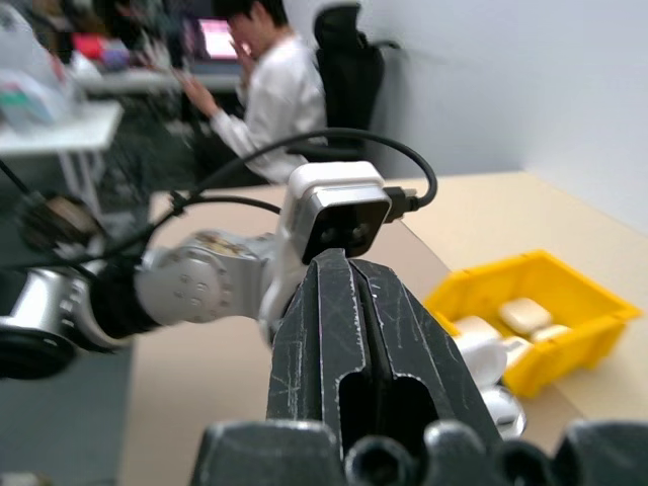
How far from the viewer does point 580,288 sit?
1.375 feet

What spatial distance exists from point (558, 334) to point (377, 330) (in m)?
0.36

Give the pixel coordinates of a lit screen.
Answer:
(216, 39)

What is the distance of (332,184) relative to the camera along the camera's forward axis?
0.602 ft

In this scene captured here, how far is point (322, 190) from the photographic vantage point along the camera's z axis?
7.08 inches

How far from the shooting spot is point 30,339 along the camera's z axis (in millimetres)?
266

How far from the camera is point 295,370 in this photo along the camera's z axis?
0.202 ft

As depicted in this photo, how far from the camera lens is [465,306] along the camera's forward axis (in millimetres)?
418

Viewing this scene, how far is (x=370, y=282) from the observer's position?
0.08 meters

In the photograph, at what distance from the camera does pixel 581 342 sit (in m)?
0.37

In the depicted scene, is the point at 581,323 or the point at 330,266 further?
the point at 581,323

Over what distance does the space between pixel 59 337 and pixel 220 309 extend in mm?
117

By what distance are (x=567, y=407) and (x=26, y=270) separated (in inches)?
18.36

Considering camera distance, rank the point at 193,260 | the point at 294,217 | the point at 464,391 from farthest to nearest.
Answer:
the point at 193,260 → the point at 294,217 → the point at 464,391

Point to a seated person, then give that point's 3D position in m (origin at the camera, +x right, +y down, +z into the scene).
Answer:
(265, 101), at (-0.160, -0.425, 1.200)

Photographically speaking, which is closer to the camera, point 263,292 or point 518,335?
point 263,292

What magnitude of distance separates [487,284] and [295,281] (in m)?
0.28

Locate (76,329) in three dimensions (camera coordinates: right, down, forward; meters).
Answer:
(-0.175, 0.063, 0.286)

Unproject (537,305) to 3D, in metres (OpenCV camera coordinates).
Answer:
(0.246, 0.071, 0.448)
